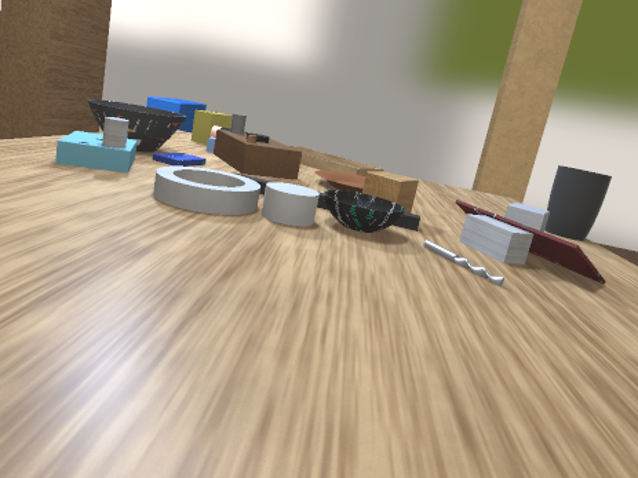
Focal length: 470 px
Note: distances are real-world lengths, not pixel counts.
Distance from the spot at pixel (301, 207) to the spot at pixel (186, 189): 11.1 cm
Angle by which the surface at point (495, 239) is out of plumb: 0°
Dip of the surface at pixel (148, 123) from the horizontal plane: 62°
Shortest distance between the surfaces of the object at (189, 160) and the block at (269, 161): 4.5 cm
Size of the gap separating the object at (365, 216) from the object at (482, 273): 3.4 cm
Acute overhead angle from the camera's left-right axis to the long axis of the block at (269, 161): 63°
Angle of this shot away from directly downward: 74°
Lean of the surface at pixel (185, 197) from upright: 0°
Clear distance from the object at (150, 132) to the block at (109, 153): 4.1 cm
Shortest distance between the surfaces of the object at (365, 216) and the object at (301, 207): 0.8 cm
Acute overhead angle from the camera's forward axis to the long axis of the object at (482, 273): 32°
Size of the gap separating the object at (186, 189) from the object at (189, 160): 12.0 cm
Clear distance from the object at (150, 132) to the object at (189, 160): 3.2 cm
